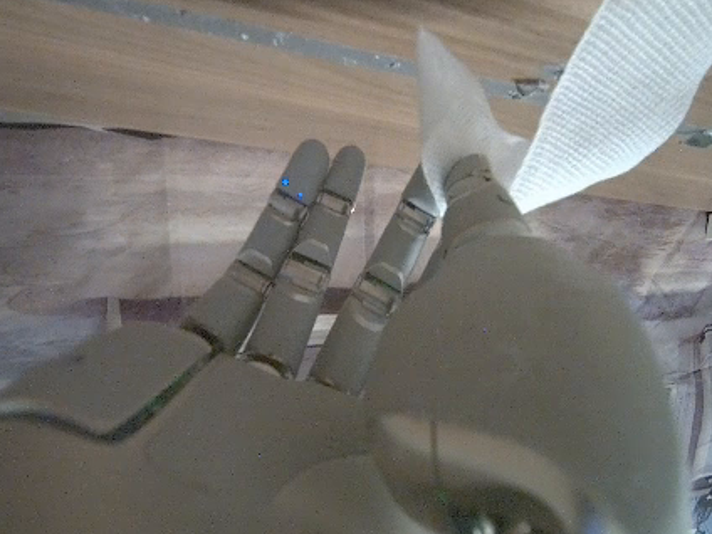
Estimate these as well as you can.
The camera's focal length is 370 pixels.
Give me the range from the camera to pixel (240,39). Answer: The camera is 197 millimetres from pixel (240,39).
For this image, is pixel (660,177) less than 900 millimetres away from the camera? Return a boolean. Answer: True
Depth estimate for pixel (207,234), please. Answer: I'd say 428 millimetres.
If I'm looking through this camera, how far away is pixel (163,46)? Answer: Somewhere near 210 millimetres.
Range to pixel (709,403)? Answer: 686 millimetres or so.
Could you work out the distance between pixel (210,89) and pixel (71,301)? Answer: That's roughly 288 millimetres.
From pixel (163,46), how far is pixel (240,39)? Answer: Approximately 48 millimetres.
